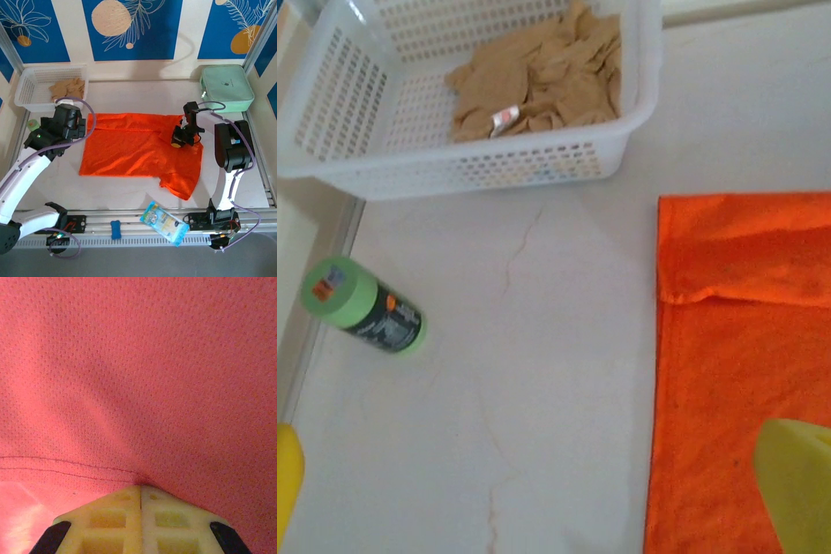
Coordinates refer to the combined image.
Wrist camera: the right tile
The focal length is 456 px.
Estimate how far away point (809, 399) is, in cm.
30.4
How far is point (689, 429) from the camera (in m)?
0.32
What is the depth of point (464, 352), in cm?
39.4
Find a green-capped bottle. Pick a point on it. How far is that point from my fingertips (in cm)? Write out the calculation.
Where the fingertips would meet: pixel (526, 445), depth: about 9.4 cm
Green-capped bottle: pixel (363, 306), depth: about 33.0 cm
Forward = object depth - fingertip depth = 33.0 - 9.4 = 23.6 cm
Right of the fingertips: about -11.5 cm
Down from the fingertips: about -1.3 cm
Total distance = sqrt(forward^2 + right^2 + down^2) = sqrt(23.6^2 + (-11.5)^2 + (-1.3)^2) = 26.3 cm
